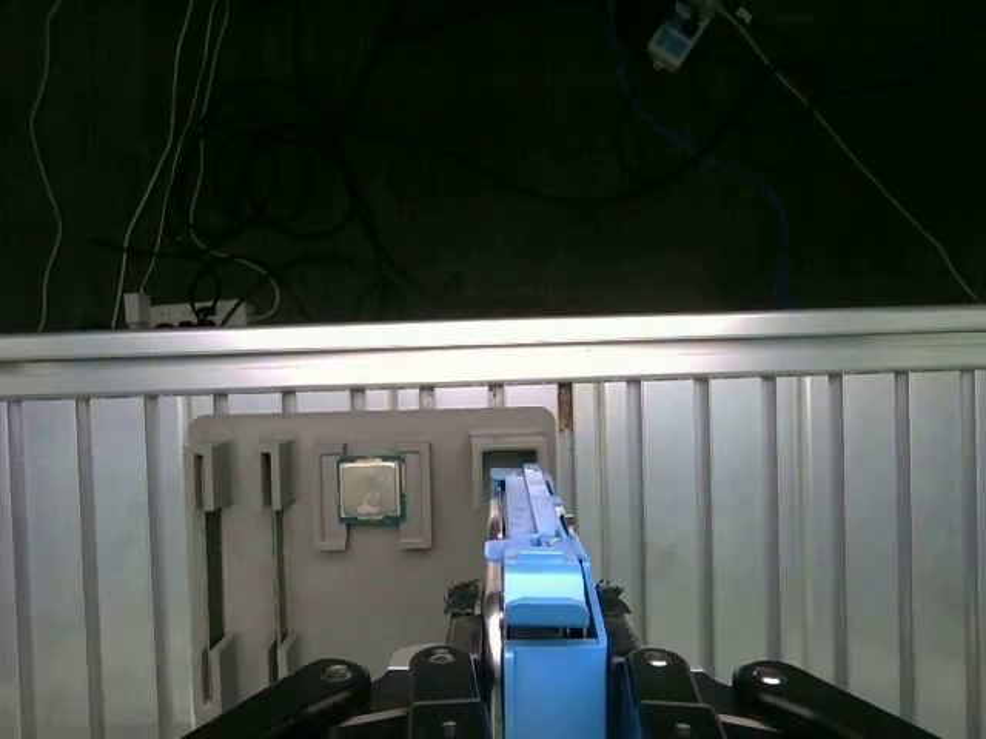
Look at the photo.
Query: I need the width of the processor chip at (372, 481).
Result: 3.5 cm.
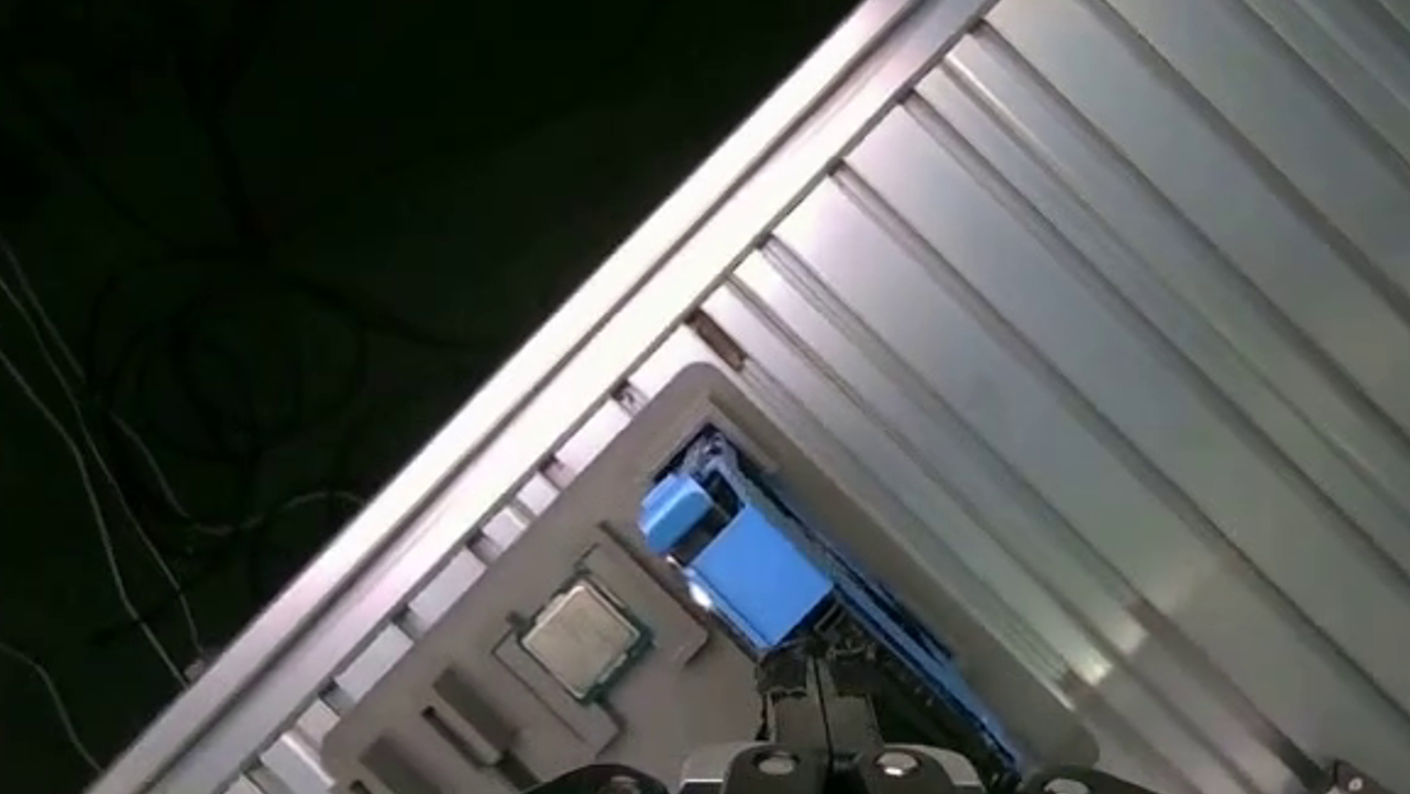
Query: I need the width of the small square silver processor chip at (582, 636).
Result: 3.4 cm.
